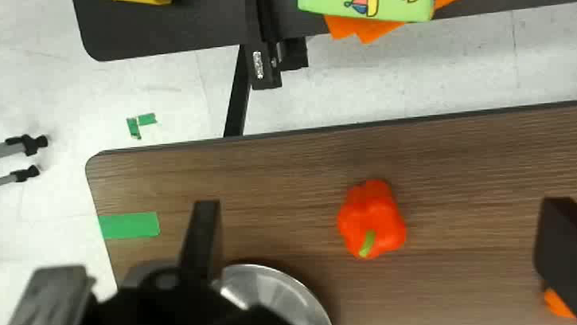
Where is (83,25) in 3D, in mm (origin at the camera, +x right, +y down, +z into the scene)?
(-175, -118, 497)

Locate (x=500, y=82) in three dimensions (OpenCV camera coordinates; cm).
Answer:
(39.8, -15.1, 110.6)

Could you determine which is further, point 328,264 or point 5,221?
point 5,221

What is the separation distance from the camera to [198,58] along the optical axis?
1.194 m

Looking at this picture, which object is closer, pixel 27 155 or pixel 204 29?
pixel 204 29

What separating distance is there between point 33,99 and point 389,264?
3.537ft

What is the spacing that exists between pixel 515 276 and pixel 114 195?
13.69 inches

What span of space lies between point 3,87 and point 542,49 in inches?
44.67

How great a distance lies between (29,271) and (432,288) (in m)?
1.284

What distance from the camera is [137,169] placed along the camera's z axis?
0.511m

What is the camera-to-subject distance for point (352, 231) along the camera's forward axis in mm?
412

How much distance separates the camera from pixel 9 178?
4.273ft

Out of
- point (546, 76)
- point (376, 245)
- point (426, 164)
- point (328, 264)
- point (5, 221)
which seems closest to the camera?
point (376, 245)

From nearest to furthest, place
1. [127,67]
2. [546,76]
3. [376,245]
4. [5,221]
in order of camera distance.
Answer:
[376,245], [546,76], [127,67], [5,221]

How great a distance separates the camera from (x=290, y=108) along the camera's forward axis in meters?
1.205

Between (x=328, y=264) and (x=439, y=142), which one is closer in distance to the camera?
(x=439, y=142)

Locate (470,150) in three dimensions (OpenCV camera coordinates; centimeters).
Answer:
(13.6, -0.9, 44.0)

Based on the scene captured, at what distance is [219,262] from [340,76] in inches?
41.11

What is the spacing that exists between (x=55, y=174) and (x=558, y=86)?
1095 mm

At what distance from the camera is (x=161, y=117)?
49.40 inches

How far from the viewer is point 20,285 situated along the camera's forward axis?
4.963 ft

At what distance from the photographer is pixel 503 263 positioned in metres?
0.464

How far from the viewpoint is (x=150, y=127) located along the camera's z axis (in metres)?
1.268
